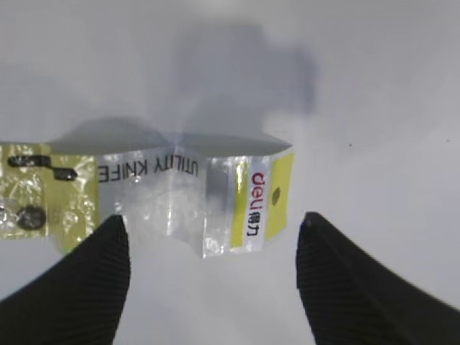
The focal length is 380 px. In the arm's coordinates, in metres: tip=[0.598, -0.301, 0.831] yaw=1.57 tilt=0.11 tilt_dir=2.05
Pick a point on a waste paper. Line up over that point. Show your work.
Waste paper: pixel (152, 195)
Spot straight below the gripper: (205, 195)
Offset right in the picture ≈ -0.020 m
Offset up in the picture ≈ -0.006 m
Picture right, in the arm's axes = (cos(yaw), sin(yaw)) = (cos(1.57), sin(1.57)) = (0.001, 1.000)
Picture up, in the arm's axes = (-sin(yaw), cos(yaw)) = (-1.000, 0.001)
Move = offset right × picture right + offset up × picture up = -0.020 × (0.001, 1.000) + (-0.006) × (-1.000, 0.001) = (0.006, -0.020) m
New position = tip + move = (0.598, -0.301) + (0.006, -0.020) = (0.604, -0.321) m
Length of the move = √(0.006² + (-0.020)²) = 0.021 m
Lined up before moving (within 0.02 m)? 0.021 ≥ 0.02, so no
